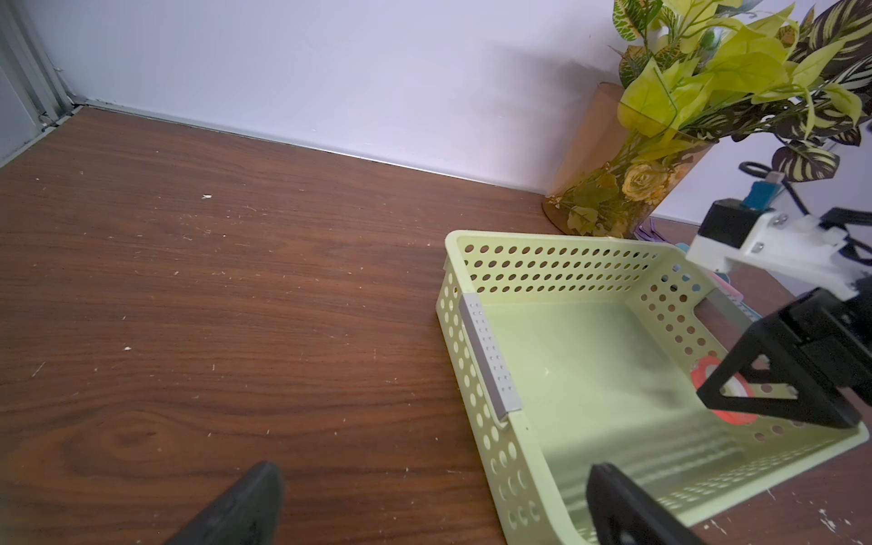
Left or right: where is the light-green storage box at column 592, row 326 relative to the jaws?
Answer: Right
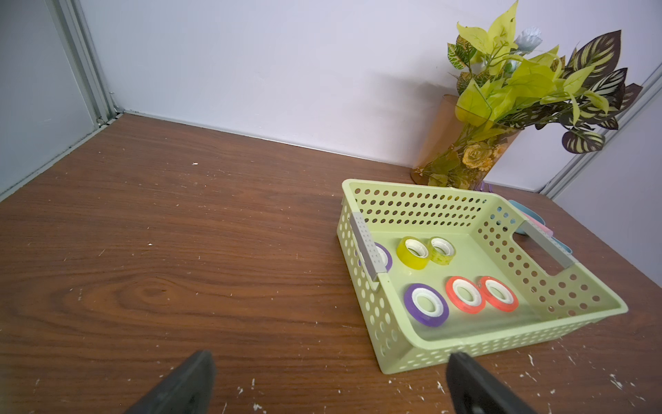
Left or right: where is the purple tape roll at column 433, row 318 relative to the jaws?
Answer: Right
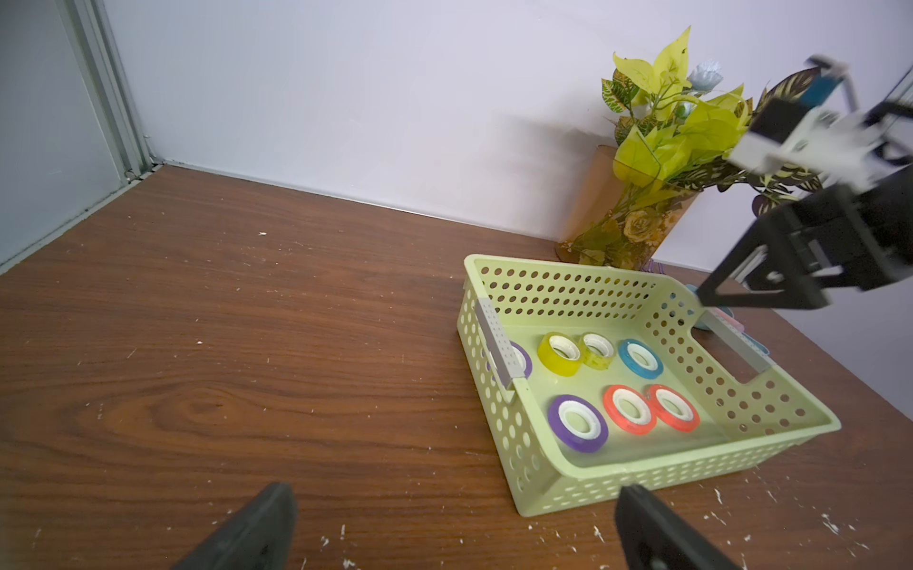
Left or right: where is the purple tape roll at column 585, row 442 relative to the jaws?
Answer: Right
